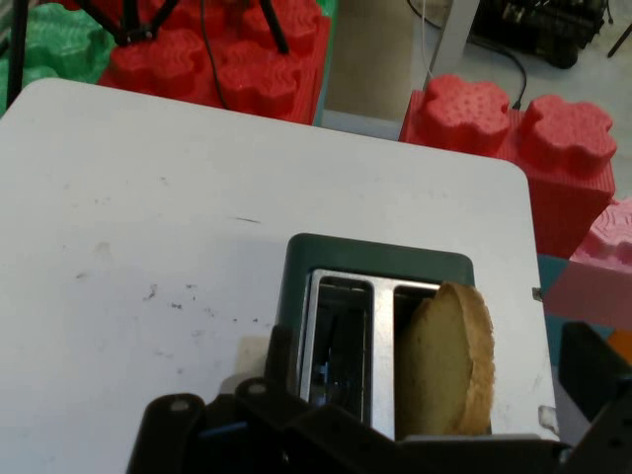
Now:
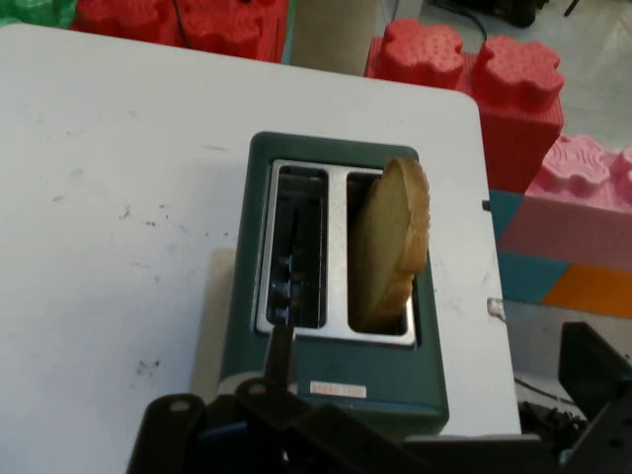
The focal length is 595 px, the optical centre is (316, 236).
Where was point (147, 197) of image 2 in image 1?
[174, 276]
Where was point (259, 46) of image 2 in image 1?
[295, 101]
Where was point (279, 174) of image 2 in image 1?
[320, 284]
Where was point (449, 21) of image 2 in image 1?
[488, 60]
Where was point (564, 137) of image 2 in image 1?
[612, 200]
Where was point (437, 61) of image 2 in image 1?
[482, 122]
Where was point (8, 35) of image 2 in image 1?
[39, 90]
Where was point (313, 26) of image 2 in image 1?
[348, 63]
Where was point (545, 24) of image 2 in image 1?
[587, 65]
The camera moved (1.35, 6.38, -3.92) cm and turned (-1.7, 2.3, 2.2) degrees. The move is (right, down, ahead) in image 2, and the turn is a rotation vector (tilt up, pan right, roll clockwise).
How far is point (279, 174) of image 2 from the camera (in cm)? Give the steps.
In image 1: (320, 284)
Lens distortion: small
Corrected for the turn = (320, 284) rotated by (1.7, -2.3, -2.2) degrees = (298, 267)
Parallax in y = 267 - 174 = 93 px
Pixels from centre = 267 - 236 = 31 px
Depth = (focal length * move down - pixels from centre * move ahead) / parallax = (595 * 6.38 - 31 * (-3.92)) / 93 = (3796.1 - (-121.52)) / 93 = 3917.62 / 93 = 42.1 cm
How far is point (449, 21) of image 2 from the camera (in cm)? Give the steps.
In image 1: (488, 60)
Lens distortion: small
Corrected for the turn = (488, 60) rotated by (1.7, -2.3, -2.2) degrees = (457, 37)
Parallax in y = 37 - 21 = 16 px
Pixels from centre = 37 - 236 = -199 px
Depth = (focal length * move down - pixels from centre * move ahead) / parallax = (595 * 6.38 - (-199) * (-3.92)) / 16 = (3796.1 - 780.08) / 16 = 3016.02 / 16 = 188.5 cm
